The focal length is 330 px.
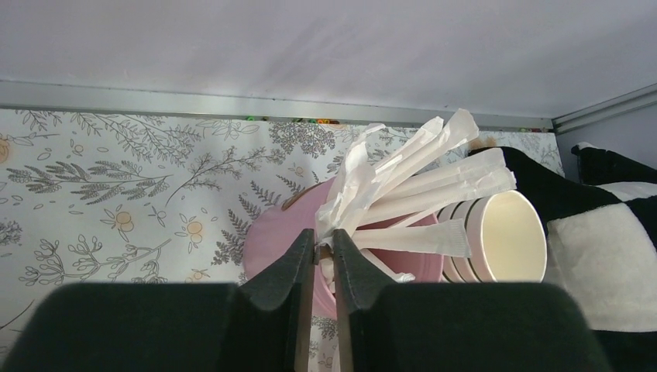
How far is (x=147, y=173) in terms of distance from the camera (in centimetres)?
29.6

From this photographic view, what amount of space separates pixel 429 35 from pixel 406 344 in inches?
12.60

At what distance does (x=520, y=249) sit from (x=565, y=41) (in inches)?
9.36

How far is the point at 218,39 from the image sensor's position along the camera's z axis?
256mm

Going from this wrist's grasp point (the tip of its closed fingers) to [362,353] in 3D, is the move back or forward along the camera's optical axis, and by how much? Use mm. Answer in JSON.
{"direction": "back", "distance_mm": 94}

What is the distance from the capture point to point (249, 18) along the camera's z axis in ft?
0.779

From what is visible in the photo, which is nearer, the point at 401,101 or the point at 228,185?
the point at 228,185

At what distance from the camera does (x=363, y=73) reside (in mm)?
356

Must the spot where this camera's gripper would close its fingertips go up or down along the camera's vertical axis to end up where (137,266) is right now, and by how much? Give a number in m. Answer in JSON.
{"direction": "down", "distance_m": 0.047}

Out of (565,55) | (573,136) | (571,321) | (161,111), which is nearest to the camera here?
(571,321)

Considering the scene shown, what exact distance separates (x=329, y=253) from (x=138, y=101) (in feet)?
0.859

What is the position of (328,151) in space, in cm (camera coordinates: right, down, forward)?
(-0.2, -4.5, 39.3)

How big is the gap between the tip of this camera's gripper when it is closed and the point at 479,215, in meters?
0.164

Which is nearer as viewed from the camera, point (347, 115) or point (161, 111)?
point (161, 111)

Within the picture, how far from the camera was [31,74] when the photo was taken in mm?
256

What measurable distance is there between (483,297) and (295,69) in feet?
1.044

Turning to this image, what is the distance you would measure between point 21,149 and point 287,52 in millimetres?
224

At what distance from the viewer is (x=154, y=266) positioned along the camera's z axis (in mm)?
285

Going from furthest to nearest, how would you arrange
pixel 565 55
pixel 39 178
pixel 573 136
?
pixel 573 136 > pixel 565 55 > pixel 39 178

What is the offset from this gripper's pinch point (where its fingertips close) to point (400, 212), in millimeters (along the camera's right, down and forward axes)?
(51, -3, 83)

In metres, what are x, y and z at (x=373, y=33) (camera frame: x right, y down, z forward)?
(0.037, -0.133, 0.283)

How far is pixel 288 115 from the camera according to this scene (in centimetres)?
39.3

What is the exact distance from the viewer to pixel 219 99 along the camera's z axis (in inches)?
13.74

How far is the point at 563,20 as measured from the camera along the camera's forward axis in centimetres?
31.1

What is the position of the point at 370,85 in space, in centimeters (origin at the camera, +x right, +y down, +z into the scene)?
(4.7, -12.1, 38.9)

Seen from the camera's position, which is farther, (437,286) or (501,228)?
(501,228)

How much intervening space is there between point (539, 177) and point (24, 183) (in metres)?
0.562
